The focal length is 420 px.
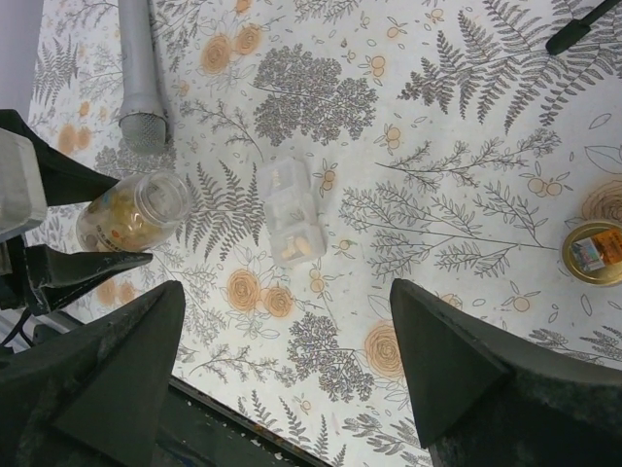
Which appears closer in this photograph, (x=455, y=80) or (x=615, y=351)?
(x=615, y=351)

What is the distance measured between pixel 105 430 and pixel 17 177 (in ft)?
0.41

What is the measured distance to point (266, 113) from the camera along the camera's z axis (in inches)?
15.20

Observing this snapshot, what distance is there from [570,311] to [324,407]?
195mm

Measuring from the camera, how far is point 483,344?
0.292 ft

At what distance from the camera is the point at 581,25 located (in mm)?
255

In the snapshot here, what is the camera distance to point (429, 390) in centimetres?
11.3

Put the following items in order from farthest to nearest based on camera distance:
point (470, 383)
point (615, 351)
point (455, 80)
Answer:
point (455, 80), point (615, 351), point (470, 383)

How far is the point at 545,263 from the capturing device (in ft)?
0.89

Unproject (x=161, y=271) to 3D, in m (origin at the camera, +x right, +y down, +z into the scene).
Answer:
(-0.163, 0.042, 0.449)

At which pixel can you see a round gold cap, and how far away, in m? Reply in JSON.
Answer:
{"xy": [602, 253], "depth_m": 0.245}

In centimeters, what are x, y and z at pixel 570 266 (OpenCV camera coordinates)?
(15.3, 1.9, 25.4)

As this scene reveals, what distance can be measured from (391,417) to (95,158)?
0.46m

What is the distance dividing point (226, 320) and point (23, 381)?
34.7 cm

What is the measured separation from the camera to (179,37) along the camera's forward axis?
1.475ft

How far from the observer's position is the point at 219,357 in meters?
0.40

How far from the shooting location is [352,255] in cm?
33.8

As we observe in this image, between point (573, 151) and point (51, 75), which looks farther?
point (51, 75)
